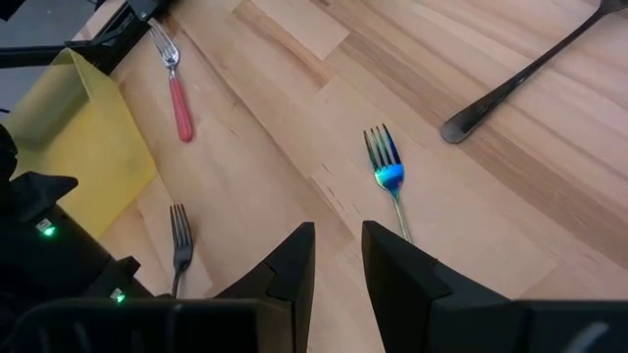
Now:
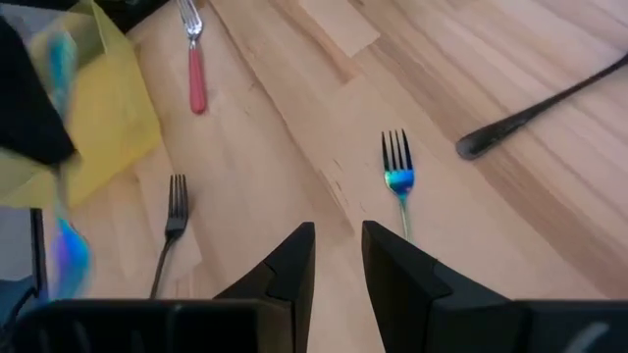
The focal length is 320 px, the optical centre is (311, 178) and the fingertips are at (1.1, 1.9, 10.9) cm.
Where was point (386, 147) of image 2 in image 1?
[370, 145]
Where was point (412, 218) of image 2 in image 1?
[407, 213]
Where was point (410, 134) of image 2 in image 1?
[393, 126]
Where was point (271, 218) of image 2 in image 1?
[270, 233]
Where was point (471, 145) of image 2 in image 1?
[455, 128]
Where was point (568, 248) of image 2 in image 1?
[571, 221]
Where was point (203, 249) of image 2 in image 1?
[211, 274]
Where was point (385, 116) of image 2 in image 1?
[364, 111]
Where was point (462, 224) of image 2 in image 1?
[458, 211]
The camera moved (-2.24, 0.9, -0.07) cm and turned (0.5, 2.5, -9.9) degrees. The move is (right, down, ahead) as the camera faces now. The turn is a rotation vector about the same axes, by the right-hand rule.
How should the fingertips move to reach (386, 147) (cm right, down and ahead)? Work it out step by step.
Same point in image 1: (370, 145)
Lens distortion: small
Corrected for the turn = (370, 145) rotated by (-0.5, -2.5, 9.9) degrees = (360, 157)
Parallax in x = 360 − 386 = -26 px
Pixels from centre = 360 − 311 = 49 px
Depth = (focal length × move right − pixels from centre × move ahead) ÷ parallax = (320 × (-2.24) − 49 × (-0.07)) ÷ (-26) = (-716.8 − (-3.43)) ÷ (-26) = -713.37 ÷ (-26) = 27.4 cm
Right of the camera = (x − centre x) × depth ÷ focal length = (386 − 311) × 27.4 ÷ 320 = 6.4 cm
Down from the camera = (y − centre y) × depth ÷ focal length = (147 − 178) × 27.4 ÷ 320 = -2.7 cm
Offset = (right, down, depth) − fingertips = (6.4, -2.7, 27.4) − (1.1, 1.9, 10.9) = (5.3, -4.6, 16.5) cm
Between the fingers? no
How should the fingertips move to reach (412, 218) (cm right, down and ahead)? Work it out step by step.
Same point in image 1: (407, 213)
Lens distortion: small
Corrected for the turn = (407, 213) rotated by (-0.5, -2.5, 9.9) degrees = (385, 230)
Parallax in x = 385 − 412 = -27 px
Pixels from centre = 385 − 311 = 74 px
Depth = (focal length × move right − pixels from centre × move ahead) ÷ parallax = (320 × (-2.24) − 74 × (-0.07)) ÷ (-27) = (-716.8 − (-5.18)) ÷ (-27) = -711.62 ÷ (-27) = 26.4 cm
Right of the camera = (x − centre x) × depth ÷ focal length = (412 − 311) × 26.4 ÷ 320 = 8.3 cm
Down from the camera = (y − centre y) × depth ÷ focal length = (218 − 178) × 26.4 ÷ 320 = 3.3 cm
Offset = (right, down, depth) − fingertips = (8.3, 3.3, 26.4) − (1.1, 1.9, 10.9) = (7.2, 1.4, 15.5) cm
Between the fingers? no
